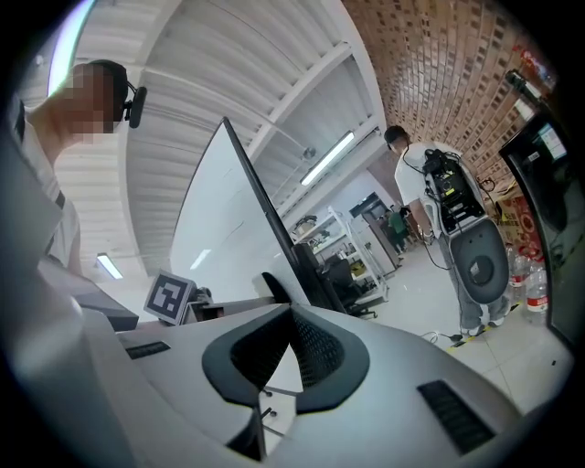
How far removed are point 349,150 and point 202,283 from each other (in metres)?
3.848

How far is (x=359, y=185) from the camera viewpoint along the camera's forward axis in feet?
13.464

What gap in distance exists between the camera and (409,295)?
2124 mm

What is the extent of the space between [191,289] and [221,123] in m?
0.609

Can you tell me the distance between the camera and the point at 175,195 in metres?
1.819

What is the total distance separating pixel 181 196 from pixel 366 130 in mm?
3908

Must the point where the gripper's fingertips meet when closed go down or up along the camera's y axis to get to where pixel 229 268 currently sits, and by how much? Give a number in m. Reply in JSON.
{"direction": "down", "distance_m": 0.040}

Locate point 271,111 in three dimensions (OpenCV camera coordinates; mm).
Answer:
(-313, -1777, 1570)

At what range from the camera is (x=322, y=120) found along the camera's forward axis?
202.5 cm

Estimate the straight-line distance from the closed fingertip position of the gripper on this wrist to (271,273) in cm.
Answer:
16.3

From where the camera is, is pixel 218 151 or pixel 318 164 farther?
pixel 318 164

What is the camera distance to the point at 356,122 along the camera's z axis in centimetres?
232.9

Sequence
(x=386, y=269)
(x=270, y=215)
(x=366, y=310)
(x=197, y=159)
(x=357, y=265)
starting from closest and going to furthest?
(x=270, y=215) < (x=197, y=159) < (x=366, y=310) < (x=357, y=265) < (x=386, y=269)

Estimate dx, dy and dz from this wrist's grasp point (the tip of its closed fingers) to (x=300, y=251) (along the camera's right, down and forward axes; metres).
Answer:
(0.020, -0.024, 0.125)

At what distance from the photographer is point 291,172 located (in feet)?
9.558

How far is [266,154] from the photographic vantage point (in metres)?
2.188

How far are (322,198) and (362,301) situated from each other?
110.91 inches

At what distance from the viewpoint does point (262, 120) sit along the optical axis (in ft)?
5.073

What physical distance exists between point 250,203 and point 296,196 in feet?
11.388

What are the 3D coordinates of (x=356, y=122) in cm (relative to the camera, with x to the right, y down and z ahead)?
(137.8, -243.2, 231.7)

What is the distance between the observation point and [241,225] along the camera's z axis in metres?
0.324

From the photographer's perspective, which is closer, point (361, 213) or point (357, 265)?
point (357, 265)

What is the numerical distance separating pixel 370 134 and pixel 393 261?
3823 millimetres

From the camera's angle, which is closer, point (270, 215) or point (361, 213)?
point (270, 215)

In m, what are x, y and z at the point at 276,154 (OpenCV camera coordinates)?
(-0.300, -1.467, 2.309)

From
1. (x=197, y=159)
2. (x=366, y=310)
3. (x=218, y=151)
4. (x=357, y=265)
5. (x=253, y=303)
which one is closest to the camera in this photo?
(x=253, y=303)

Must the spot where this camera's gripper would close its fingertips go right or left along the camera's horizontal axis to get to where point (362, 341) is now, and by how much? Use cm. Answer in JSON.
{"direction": "right", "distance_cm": 4.2}
